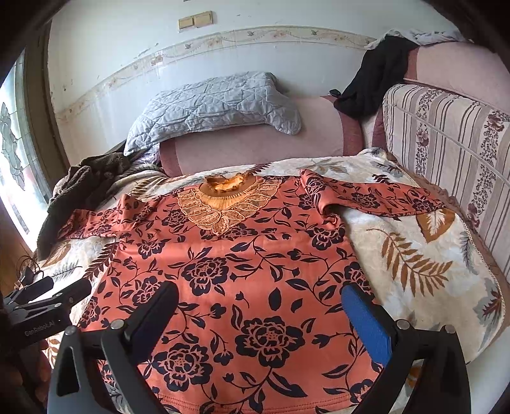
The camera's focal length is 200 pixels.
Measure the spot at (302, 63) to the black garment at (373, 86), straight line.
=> The segment joining the spot at (302, 63) and the black garment at (373, 86) has a length of 36.9 cm.
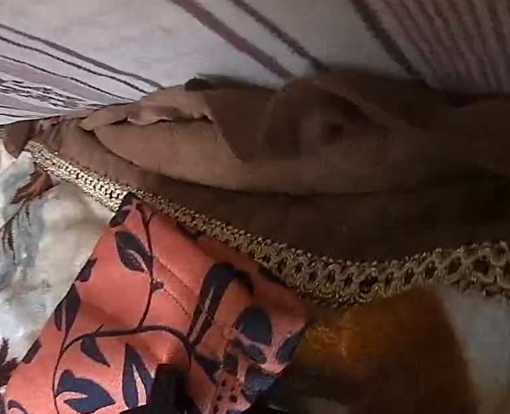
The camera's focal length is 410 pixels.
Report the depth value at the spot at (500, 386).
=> From the viewpoint of this photo, the spot at (500, 386) is 7.0 cm away.
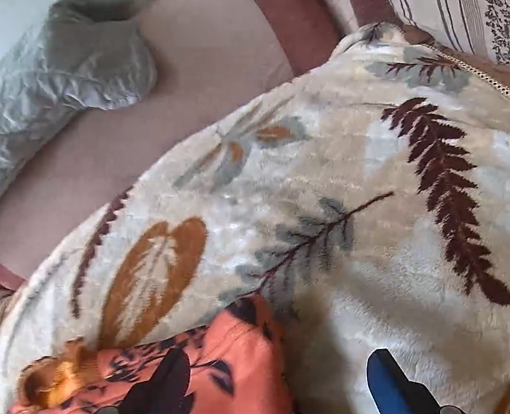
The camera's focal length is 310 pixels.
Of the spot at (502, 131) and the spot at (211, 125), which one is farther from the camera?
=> For the spot at (211, 125) versus the spot at (502, 131), the deeper object is the spot at (211, 125).
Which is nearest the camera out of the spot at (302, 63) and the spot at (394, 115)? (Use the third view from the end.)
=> Of the spot at (302, 63) and the spot at (394, 115), the lower depth value goes to the spot at (394, 115).
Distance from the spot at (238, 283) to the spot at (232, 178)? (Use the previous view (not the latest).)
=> Between the spot at (232, 178) and the spot at (238, 283), the distance is 4.4 cm.
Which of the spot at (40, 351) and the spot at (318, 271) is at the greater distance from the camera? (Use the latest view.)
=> Between the spot at (318, 271) and the spot at (40, 351), the one that lies farther from the camera is the spot at (40, 351).
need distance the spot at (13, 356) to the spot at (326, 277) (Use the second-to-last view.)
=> Straight-line distance, the spot at (13, 356) to the spot at (326, 277): 18.6 cm.
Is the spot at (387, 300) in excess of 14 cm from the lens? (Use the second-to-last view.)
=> No
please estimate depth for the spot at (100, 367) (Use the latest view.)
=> Relative to the camera, the spot at (100, 367) sits at a depth of 21.5 cm.
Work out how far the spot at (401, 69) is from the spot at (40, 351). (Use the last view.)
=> Going straight from the spot at (401, 69) to the spot at (40, 351) covers 57.0 cm.
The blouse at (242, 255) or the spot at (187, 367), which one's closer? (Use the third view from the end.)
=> Of the spot at (187, 367) and the blouse at (242, 255), the shallower in depth is the spot at (187, 367).
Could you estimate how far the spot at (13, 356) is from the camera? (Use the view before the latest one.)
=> The distance from the camera to the spot at (13, 356) is 18.9 cm.
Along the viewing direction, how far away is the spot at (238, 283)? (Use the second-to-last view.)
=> Looking through the camera, the spot at (238, 283) is about 10.3 cm away.
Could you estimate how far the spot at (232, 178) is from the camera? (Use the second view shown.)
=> Seen from the camera, the spot at (232, 178) lies at a depth of 13.6 cm.
